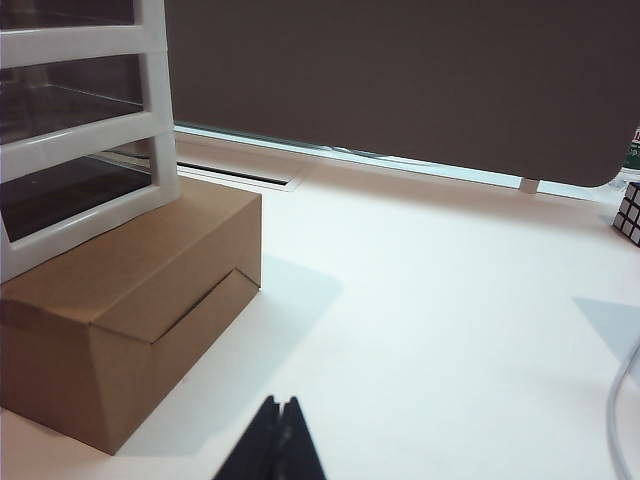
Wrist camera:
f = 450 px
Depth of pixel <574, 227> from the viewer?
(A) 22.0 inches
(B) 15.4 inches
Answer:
(A)
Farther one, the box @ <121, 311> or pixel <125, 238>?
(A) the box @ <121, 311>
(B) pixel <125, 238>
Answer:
(B)
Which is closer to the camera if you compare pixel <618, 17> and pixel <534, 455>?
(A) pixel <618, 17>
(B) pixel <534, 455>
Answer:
(B)
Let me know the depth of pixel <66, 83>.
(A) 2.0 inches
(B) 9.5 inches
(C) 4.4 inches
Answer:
(B)
